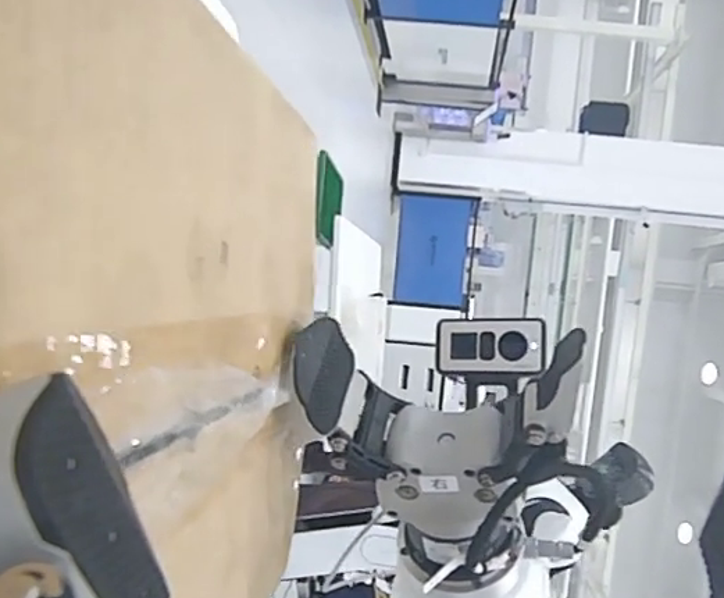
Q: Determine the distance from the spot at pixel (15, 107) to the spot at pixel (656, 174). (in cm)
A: 629.1
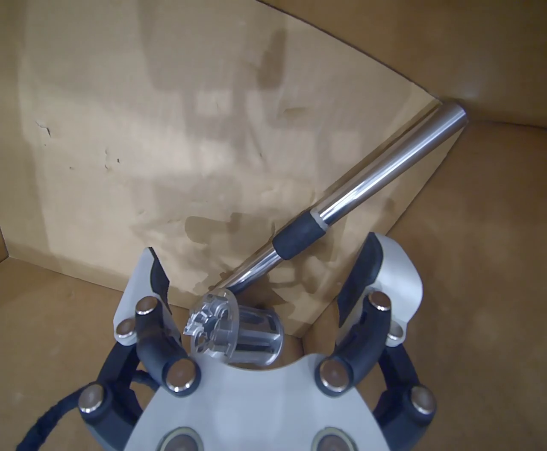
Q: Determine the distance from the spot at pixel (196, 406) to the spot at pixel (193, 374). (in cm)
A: 0.9
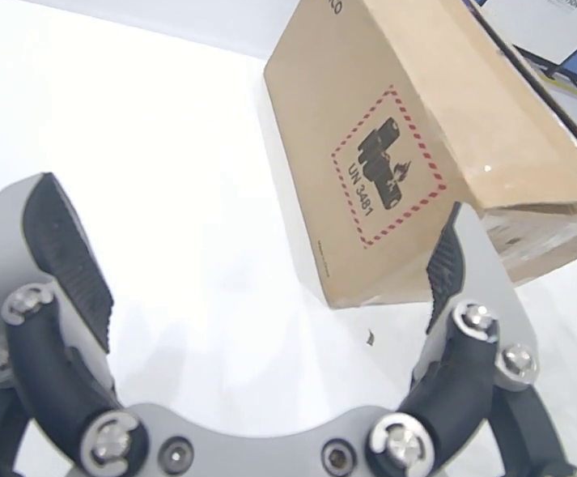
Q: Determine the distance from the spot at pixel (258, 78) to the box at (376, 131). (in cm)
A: 23.1
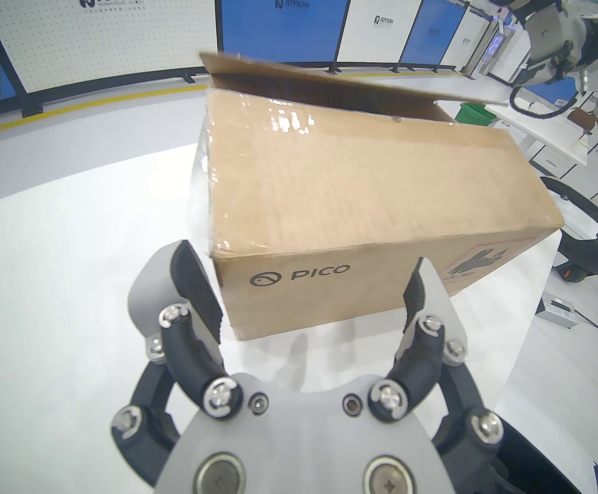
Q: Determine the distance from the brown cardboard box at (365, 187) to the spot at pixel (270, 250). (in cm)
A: 7.6
